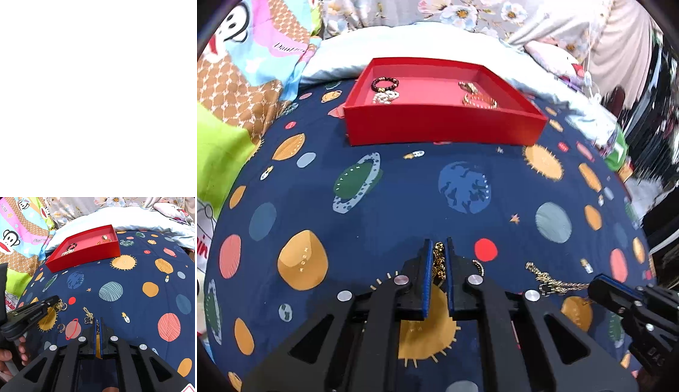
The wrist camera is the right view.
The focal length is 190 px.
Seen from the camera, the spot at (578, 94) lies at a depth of 58.8 centimetres.
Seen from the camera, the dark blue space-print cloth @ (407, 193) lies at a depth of 15.7 centimetres.
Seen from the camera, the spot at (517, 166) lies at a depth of 20.2 centimetres.
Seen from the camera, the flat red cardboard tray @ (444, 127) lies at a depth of 18.6 centimetres.
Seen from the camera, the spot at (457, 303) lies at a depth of 6.5 centimetres.
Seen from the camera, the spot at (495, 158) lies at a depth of 20.2 centimetres.
